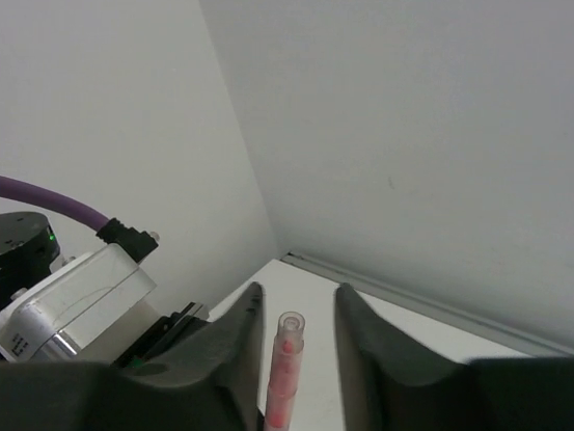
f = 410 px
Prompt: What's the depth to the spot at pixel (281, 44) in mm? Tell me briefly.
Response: It's roughly 720 mm from the lens.

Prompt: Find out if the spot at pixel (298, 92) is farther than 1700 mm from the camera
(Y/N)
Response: N

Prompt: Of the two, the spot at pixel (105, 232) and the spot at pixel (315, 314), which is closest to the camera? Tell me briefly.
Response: The spot at pixel (105, 232) is closer.

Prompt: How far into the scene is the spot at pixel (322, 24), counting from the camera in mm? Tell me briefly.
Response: It's 640 mm away.

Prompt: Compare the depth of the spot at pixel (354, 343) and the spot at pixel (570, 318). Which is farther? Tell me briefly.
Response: The spot at pixel (570, 318) is further.

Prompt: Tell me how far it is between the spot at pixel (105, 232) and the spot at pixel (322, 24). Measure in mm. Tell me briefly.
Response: Roughly 580 mm in a straight line.

